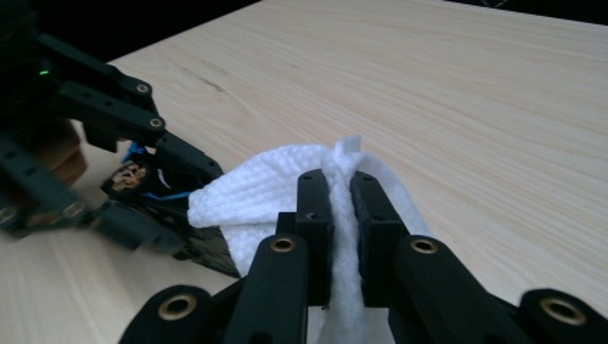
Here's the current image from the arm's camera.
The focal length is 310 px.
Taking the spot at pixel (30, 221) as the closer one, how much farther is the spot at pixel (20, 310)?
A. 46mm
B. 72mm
A

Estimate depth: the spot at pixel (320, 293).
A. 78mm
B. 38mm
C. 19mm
A

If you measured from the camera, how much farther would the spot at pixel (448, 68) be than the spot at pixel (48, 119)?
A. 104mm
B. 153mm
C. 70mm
B

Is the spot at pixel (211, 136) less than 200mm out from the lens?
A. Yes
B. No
B

